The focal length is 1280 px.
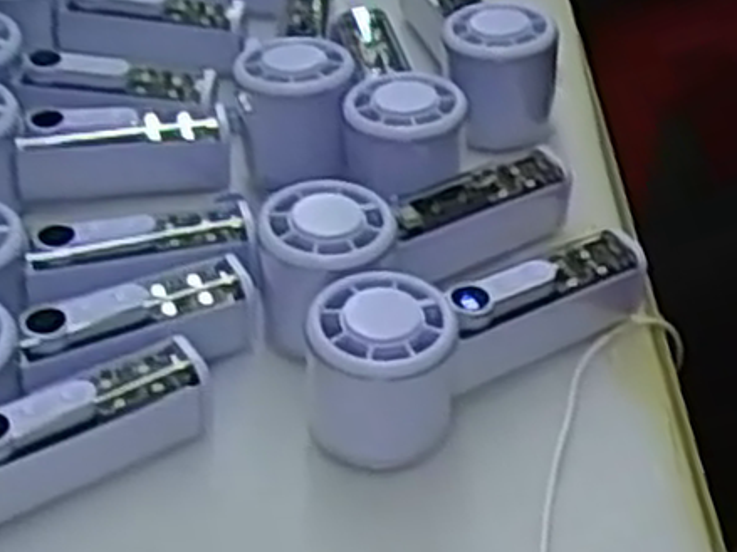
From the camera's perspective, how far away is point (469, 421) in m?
0.519

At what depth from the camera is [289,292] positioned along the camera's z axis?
53.6 centimetres

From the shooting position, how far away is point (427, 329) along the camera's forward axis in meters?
0.484

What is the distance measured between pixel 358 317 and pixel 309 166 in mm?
158

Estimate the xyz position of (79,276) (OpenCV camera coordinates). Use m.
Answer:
(-0.121, 0.000, 0.549)

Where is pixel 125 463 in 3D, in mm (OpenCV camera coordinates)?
(-94, 73, 501)

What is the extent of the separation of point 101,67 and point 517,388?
0.282m

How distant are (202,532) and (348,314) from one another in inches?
3.92

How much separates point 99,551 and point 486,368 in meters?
0.165

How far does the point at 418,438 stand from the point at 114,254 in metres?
0.154

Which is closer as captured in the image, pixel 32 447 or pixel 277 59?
pixel 32 447

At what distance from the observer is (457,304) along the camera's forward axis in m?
0.511

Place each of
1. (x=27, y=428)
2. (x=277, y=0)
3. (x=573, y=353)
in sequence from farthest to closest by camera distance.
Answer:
(x=277, y=0) > (x=573, y=353) > (x=27, y=428)

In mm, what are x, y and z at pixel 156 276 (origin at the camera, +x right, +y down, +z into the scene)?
(-89, 0, 546)

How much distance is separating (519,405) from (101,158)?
0.781ft

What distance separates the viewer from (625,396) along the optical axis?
0.525 m

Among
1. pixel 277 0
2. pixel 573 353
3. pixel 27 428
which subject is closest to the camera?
pixel 27 428

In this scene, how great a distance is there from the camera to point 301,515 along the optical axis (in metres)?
0.495

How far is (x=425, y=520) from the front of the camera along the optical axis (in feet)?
1.610

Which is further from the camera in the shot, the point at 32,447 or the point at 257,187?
the point at 257,187

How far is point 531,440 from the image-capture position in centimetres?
51.8

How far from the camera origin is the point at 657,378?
547mm
